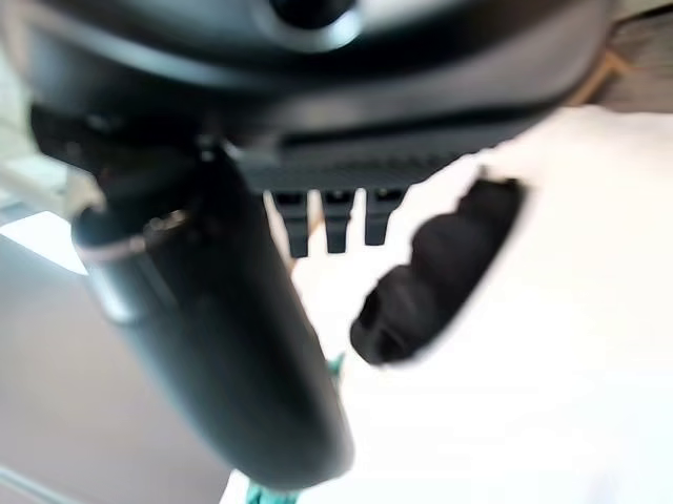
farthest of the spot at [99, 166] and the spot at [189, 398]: the spot at [189, 398]
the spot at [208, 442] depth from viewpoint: 10.2cm
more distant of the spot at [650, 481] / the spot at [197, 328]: the spot at [650, 481]
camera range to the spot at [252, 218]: 8.2cm
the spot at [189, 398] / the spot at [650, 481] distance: 25.9cm
